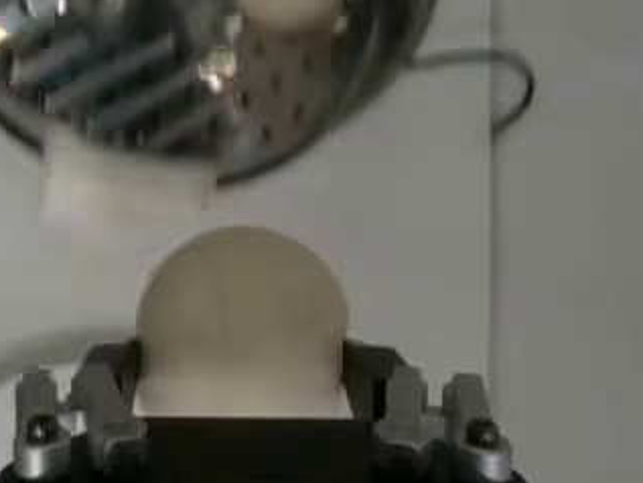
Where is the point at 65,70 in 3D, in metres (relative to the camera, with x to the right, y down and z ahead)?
(-0.143, -0.096, 0.356)

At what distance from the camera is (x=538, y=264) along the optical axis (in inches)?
22.96

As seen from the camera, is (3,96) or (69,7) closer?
(3,96)

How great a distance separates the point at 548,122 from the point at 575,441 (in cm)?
24.8

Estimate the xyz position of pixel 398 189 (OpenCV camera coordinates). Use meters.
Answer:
(0.063, -0.045, 0.594)

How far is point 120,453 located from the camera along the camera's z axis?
0.462ft

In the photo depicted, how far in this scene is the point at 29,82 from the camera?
0.34 metres

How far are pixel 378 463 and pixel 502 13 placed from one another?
0.58m

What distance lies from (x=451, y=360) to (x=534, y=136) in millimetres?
201

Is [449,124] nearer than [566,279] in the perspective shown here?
No

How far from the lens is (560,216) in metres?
0.56

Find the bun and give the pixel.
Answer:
(240, 321)

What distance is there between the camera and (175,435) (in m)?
0.16

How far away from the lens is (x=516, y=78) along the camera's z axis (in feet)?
2.12

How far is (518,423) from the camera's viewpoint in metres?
0.59

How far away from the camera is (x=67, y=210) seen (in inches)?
12.36

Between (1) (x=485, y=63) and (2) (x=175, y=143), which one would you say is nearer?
(2) (x=175, y=143)

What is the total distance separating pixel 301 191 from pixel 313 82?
16.2 cm
